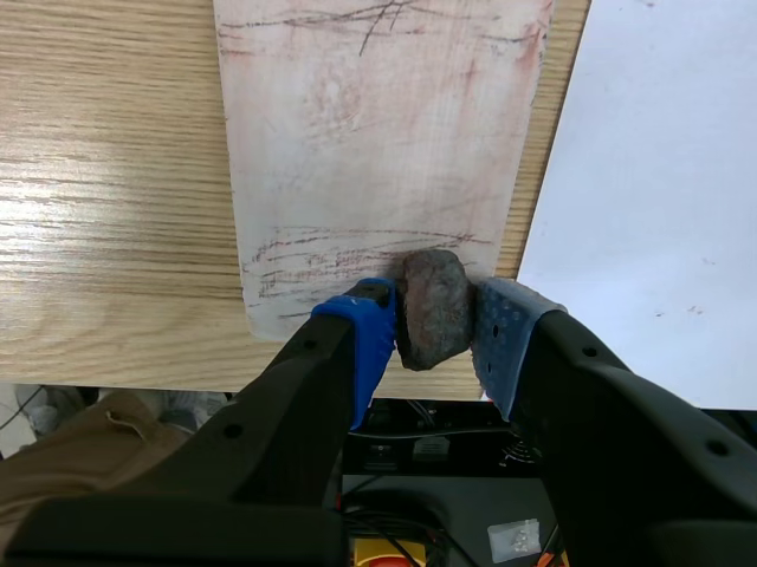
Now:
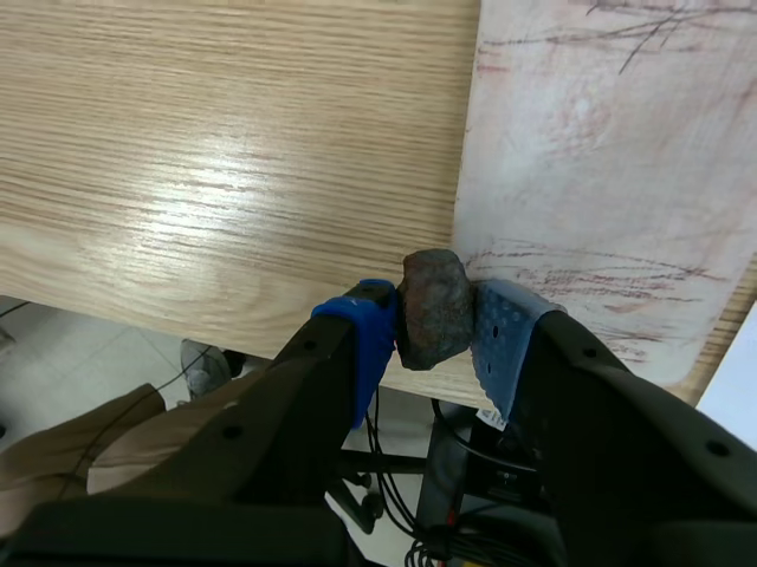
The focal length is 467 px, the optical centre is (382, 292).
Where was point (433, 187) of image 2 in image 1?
[213, 179]
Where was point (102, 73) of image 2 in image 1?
out of view
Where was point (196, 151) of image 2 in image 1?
out of view
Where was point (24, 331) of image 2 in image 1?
out of view
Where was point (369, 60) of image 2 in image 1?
[110, 46]
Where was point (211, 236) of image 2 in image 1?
out of view
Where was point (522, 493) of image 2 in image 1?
[397, 461]
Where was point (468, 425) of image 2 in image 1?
hidden
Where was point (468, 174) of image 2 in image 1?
[240, 162]
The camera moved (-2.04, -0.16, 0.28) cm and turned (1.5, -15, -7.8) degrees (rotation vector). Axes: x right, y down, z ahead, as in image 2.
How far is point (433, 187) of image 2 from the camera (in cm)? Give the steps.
Same point in image 1: (213, 179)
Lens distortion: small
Without the rotation = (213, 179) rotated by (-1.5, 15, 7.8) degrees = (357, 185)
Parallax in x = 357 - 433 = -76 px
Pixels from centre = 357 - 382 = -25 px
Depth = (focal length · move right - pixels from centre · move ahead) / parallax = (467 · (-2.04) - (-25) · 0.28) / (-76) = (-952.68 - (-7)) / (-76) = -945.68 / (-76) = 12.4 cm
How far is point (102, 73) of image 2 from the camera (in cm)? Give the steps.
Same point in image 1: out of view, so can't triangulate
Depth by eye ≈ 12.8 cm
